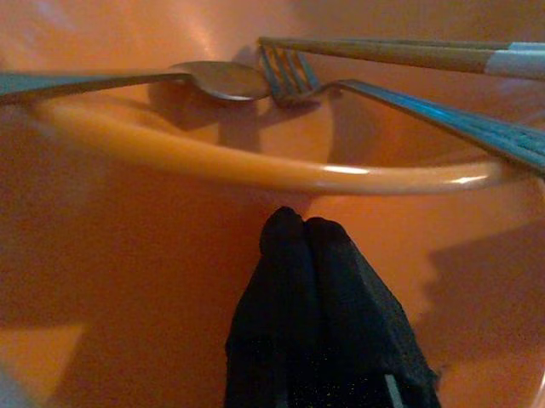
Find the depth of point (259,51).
14.3 cm

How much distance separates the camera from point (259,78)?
13.6 cm

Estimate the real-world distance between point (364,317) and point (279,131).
8.9 cm

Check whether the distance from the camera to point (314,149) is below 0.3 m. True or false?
True

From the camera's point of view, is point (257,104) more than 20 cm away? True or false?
False

